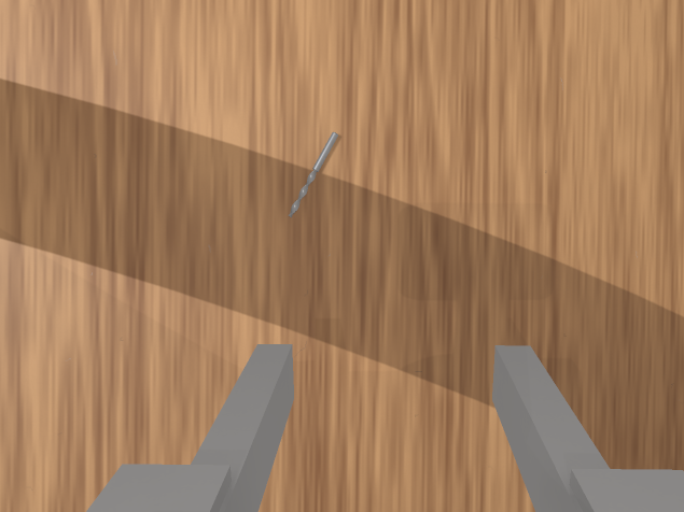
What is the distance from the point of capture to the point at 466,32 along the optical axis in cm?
29.2

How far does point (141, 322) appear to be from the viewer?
0.918ft

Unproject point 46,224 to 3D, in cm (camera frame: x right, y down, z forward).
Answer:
(-14.3, -1.5, 27.6)

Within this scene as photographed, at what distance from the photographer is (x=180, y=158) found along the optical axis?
28.0 centimetres

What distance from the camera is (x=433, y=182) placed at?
0.291m

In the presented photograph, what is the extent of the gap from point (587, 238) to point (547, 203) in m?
0.030

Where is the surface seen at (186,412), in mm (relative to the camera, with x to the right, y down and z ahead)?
(-78, 79, 282)

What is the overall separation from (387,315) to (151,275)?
0.121 meters

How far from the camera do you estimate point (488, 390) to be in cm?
29.5

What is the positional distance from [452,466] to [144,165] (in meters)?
0.225

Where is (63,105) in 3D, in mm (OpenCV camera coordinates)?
(-135, -73, 275)

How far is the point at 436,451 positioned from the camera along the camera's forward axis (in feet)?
0.962

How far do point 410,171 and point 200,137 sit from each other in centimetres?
10.9

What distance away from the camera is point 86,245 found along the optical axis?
10.91 inches

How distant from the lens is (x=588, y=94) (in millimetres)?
298

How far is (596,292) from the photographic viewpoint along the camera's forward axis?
0.300 m
